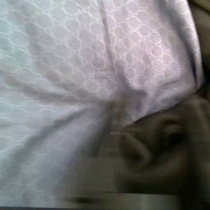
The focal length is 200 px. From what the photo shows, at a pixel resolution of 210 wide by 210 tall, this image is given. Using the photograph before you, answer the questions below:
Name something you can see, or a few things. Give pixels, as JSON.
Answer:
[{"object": "sheet", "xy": [36, 71]}]

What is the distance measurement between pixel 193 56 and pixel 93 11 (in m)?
0.07

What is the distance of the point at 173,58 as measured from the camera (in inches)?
4.99

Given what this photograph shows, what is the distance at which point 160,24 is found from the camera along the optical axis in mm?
125

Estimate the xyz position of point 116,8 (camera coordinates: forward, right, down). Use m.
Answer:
(0.116, 0.007, -0.057)

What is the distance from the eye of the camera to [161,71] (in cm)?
12.4

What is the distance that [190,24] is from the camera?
0.397ft

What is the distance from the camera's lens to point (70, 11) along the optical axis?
0.11 m

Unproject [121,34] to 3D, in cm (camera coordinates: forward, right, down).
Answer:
(11.8, 1.0, -4.3)

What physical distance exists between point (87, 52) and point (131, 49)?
0.088 ft

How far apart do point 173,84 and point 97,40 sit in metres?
0.05

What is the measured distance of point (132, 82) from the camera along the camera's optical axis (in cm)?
12.0

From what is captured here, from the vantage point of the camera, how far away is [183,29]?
0.404ft

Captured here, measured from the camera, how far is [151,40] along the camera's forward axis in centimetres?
12.4

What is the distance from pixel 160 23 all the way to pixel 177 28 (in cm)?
1.2
